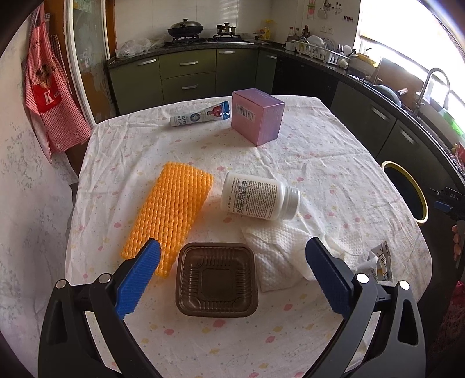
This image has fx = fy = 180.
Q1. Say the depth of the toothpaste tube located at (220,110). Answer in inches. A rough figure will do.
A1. Its depth is about 13 inches.

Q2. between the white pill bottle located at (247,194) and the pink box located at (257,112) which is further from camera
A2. It's the pink box.

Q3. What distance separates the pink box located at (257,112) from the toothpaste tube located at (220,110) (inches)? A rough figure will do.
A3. The distance is about 4 inches.

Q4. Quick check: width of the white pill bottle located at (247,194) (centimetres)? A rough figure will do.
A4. It measures about 4 centimetres.

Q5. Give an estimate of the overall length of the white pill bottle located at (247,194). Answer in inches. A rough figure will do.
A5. Roughly 3 inches at its longest.

